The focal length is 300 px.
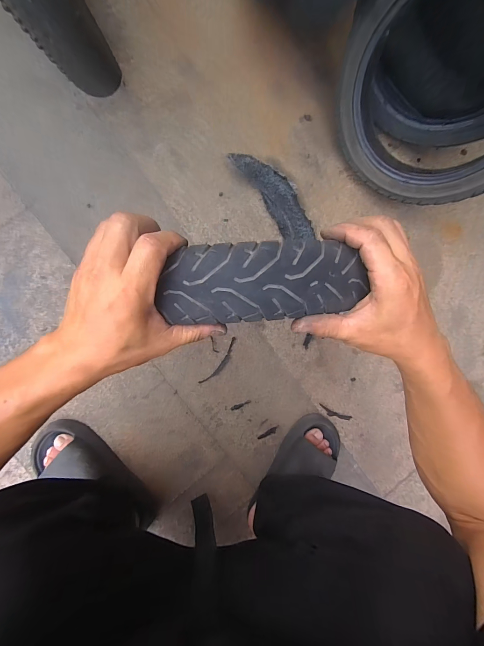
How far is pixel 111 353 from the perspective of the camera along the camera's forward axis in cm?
21.8

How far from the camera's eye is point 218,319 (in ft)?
0.77

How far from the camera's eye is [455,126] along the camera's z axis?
1.718 ft

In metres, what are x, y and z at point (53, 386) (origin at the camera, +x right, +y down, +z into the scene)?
(-0.138, 0.046, 0.217)

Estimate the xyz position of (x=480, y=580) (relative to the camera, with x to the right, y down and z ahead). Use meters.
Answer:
(0.176, 0.190, 0.218)

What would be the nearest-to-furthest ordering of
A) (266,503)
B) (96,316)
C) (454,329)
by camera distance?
(96,316)
(266,503)
(454,329)

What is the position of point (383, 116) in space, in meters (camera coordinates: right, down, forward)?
(0.272, -0.397, 0.568)

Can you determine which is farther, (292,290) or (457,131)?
(457,131)

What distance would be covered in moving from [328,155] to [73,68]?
0.45m

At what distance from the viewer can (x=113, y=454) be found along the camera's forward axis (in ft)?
1.83

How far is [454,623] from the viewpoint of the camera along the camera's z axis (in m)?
0.21

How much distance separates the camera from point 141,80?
1.803 feet

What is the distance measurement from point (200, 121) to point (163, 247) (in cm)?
48.6

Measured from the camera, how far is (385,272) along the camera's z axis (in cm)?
22.9

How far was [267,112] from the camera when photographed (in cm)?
58.2

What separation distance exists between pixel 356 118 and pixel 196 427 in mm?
647

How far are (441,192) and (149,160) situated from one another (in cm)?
52.4

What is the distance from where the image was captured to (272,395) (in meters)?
0.60

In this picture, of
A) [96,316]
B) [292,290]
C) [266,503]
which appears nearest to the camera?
[96,316]

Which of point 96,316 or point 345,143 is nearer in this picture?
point 96,316

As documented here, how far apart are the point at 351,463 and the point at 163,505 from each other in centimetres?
39.5

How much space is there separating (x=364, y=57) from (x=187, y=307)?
53.3cm

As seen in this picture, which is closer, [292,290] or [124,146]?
[292,290]
